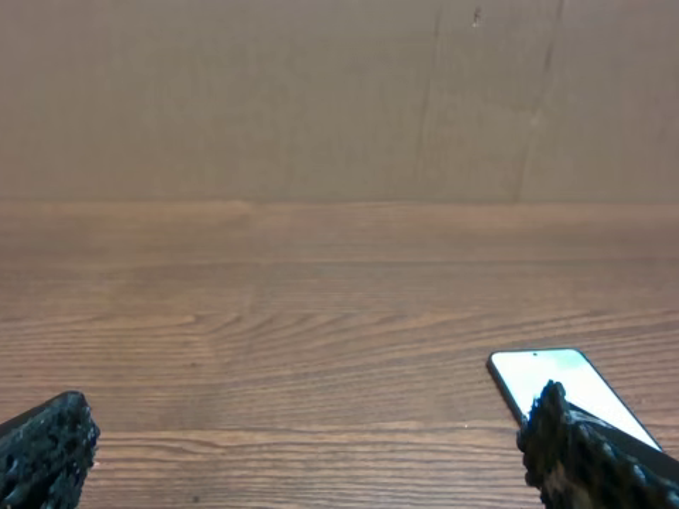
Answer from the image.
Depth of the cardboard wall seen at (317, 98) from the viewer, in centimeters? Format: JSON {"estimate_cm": 56.1}
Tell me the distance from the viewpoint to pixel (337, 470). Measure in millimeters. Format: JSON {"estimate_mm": 272}
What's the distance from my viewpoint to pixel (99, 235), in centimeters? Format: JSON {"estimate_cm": 50.9}
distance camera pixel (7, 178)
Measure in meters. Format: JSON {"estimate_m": 0.570}
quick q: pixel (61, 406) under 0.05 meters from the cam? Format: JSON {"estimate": false}
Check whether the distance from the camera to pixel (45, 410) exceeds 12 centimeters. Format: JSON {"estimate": false}
